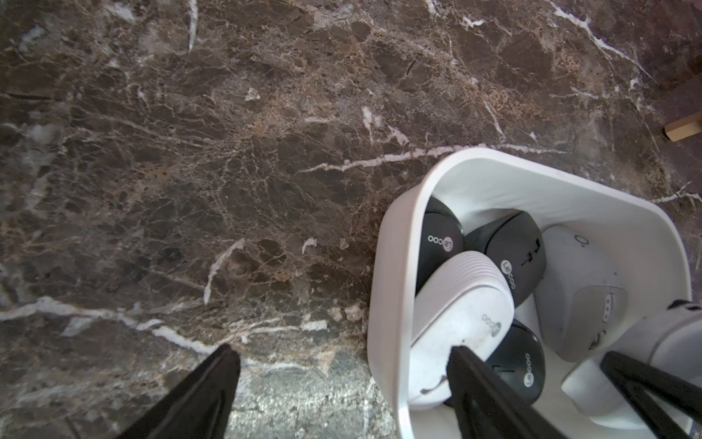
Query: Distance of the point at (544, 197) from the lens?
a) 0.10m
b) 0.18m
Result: b
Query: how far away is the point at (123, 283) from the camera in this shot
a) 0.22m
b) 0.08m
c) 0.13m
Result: c
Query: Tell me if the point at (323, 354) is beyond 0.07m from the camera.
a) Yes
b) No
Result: a
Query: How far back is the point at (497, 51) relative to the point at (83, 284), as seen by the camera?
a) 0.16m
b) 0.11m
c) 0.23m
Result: b
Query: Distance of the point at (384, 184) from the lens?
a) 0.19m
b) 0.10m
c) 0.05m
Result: a
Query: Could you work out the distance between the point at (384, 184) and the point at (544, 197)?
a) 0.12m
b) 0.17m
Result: a
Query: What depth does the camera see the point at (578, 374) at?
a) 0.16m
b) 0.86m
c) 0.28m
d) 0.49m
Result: a
